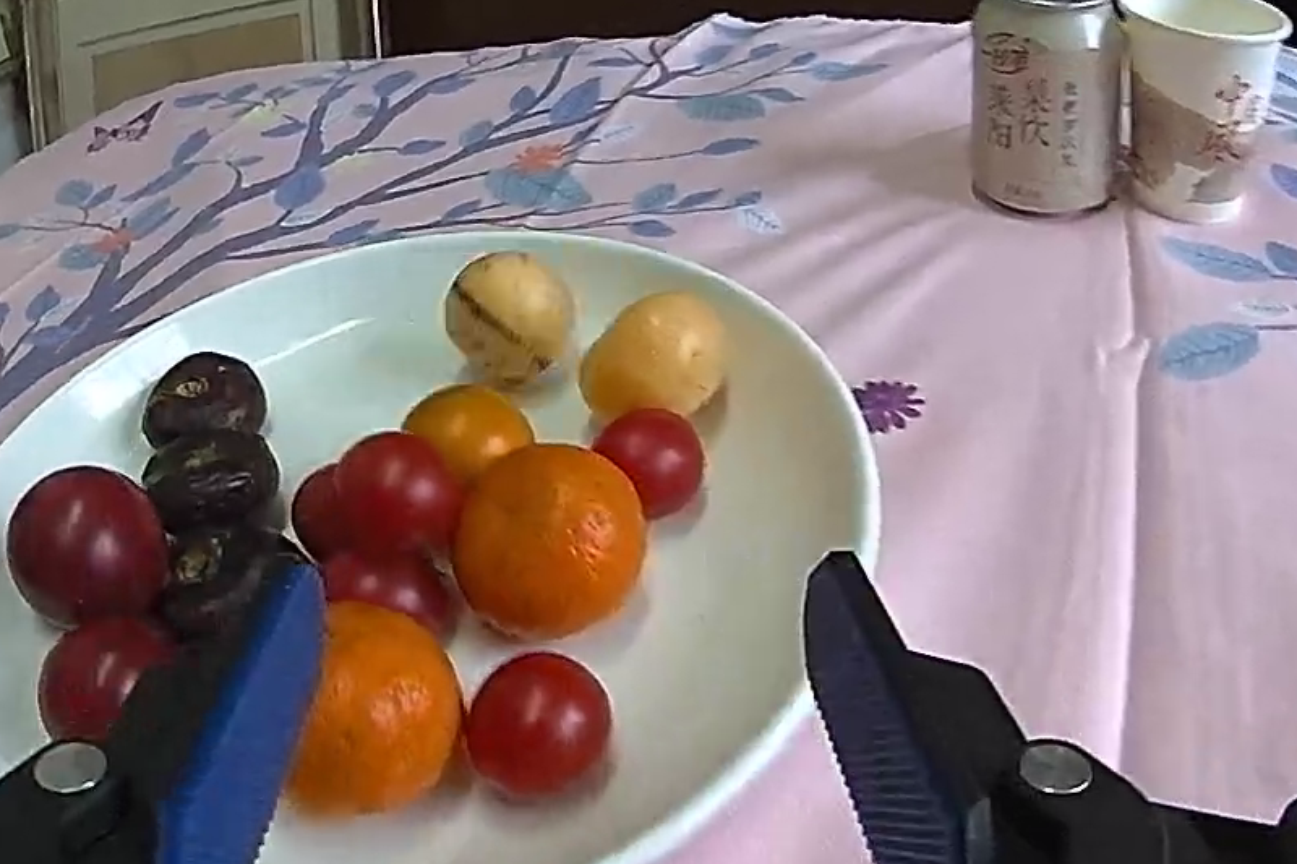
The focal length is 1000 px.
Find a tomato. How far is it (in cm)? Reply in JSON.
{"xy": [540, 718], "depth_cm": 18.2}
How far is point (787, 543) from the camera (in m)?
0.229
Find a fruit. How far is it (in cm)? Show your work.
Position in the image: (548, 543)
Edge pixels: (461, 520), (641, 564)
Size in the image = sqrt((641 - 461)^2 + (564 - 520)^2) = 185 px
Physical size ≈ 4.1 cm
Distance from the camera = focal length * physical size / size in the image = 1000 * 4.1 / 185 = 22.2 cm
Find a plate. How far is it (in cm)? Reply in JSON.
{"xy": [702, 660], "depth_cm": 21.5}
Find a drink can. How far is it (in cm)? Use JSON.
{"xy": [1044, 133], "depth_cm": 35.5}
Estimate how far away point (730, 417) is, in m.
0.275
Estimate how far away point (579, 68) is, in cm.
56.8
